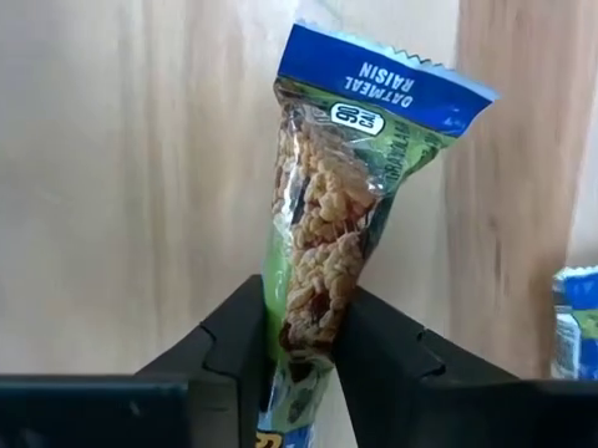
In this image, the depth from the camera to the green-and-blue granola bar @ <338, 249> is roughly 0.081 m.
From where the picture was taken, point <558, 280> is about 0.129 m away.
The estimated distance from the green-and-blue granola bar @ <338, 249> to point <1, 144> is 0.095 m.
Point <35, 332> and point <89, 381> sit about 0.099 m from each other.
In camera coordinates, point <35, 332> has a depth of 0.111 m.
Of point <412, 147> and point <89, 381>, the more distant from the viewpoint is point <412, 147>.
